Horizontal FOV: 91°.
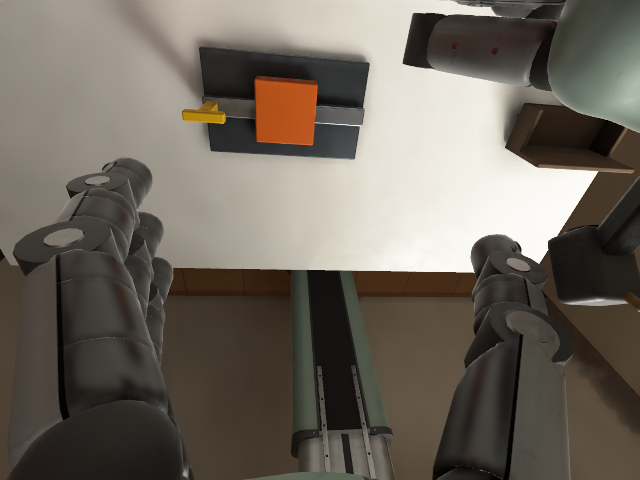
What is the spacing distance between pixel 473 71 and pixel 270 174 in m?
0.324

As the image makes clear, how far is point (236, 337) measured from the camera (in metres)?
1.488

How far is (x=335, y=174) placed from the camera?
0.420 meters

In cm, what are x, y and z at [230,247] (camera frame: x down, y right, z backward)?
(1.1, -13.6, -47.6)

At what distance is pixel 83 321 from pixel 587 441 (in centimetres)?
180.2

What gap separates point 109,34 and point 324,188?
281 millimetres

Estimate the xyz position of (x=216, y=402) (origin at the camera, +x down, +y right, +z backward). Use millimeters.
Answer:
(642, -409, -1235)

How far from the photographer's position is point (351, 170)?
1.373ft

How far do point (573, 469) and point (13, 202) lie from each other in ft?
5.816

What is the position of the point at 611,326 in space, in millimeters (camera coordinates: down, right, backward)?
(369, 1242, -1332)

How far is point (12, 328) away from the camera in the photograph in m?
0.823

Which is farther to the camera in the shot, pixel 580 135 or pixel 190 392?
pixel 190 392

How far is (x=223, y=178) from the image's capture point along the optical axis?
1.347 ft

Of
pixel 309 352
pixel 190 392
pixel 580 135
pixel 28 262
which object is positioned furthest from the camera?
pixel 190 392

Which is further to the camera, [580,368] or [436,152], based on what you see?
[580,368]

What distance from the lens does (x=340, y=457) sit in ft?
2.171

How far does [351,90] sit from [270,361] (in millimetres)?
1294

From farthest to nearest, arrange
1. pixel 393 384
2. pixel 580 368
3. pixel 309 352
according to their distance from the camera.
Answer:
pixel 580 368
pixel 393 384
pixel 309 352

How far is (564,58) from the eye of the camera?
3.26 inches

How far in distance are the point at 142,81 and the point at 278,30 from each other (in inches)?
6.18

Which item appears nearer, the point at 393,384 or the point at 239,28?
the point at 239,28

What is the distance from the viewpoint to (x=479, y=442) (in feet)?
0.199

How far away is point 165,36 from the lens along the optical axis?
317 mm
